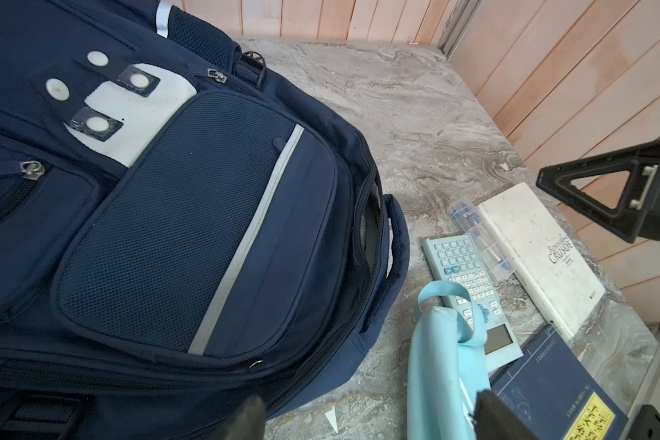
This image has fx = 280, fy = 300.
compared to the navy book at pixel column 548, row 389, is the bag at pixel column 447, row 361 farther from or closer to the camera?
closer
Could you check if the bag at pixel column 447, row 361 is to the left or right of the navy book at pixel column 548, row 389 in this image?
left
